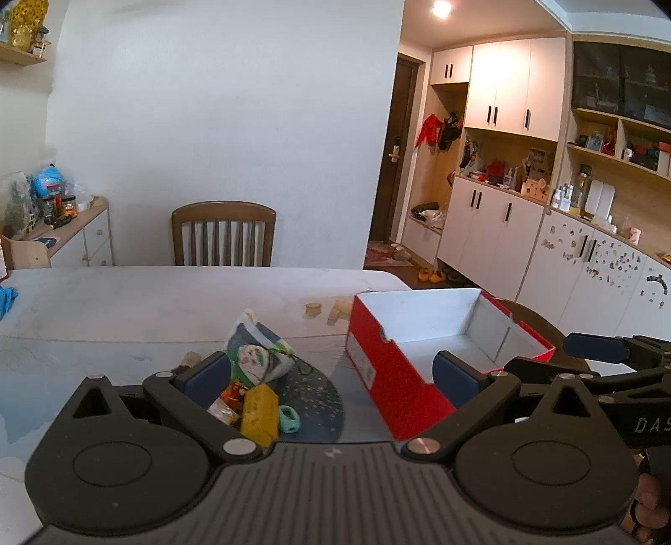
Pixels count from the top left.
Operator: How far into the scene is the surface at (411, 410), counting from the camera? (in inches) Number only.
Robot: 13.6
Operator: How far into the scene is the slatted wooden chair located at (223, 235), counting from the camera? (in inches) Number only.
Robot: 52.9
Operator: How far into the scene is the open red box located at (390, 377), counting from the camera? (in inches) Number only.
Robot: 15.5
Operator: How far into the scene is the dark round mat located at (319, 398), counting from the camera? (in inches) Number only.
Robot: 17.8
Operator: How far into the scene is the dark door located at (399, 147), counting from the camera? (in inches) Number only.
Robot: 120.5
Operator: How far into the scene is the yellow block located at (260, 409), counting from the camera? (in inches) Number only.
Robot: 14.0
